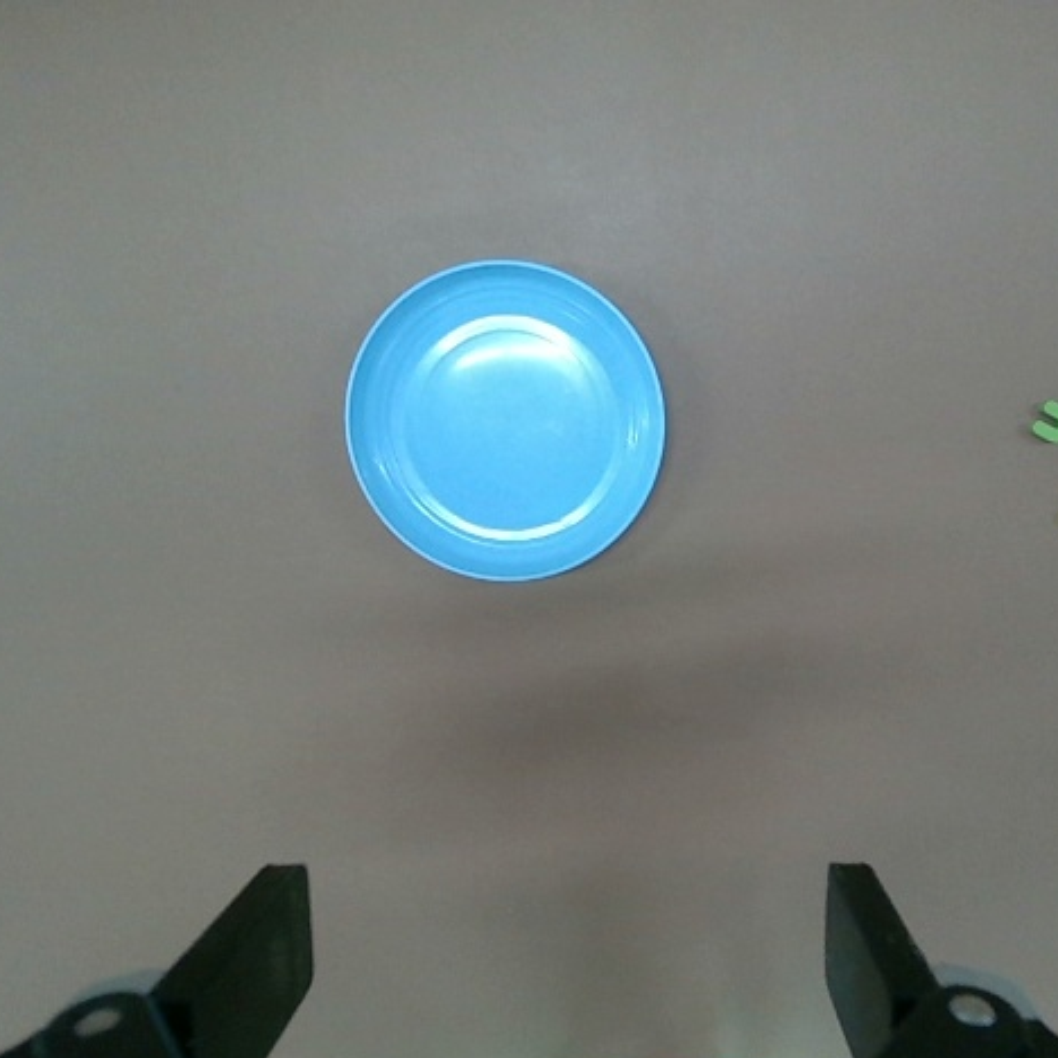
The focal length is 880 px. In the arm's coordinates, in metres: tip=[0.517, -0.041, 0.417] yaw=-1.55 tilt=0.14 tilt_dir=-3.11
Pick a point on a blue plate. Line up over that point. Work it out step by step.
Blue plate: at (507, 405)
Where the gripper would land: (609, 503)
Offset right in the image ≈ -0.064 m
Offset up in the image ≈ 0.062 m
Image right, in the arm's axes = (cos(yaw), sin(yaw)) = (cos(-1.55), sin(-1.55)) = (0.021, -1.000)
Image up, in the arm's axes = (-sin(yaw), cos(yaw)) = (1.000, 0.021)
Move = offset right · image right + offset up · image up = -0.064 · (0.021, -1.000) + 0.062 · (1.000, 0.021) = (0.061, 0.065) m
Target = tip + move = (0.517, -0.041) + (0.061, 0.065) = (0.578, 0.024) m
Distance to move = √(0.061² + 0.065²) = 0.089 m
Lined up to begin with (within 0.02 m)? 0.089 ≥ 0.02, so no
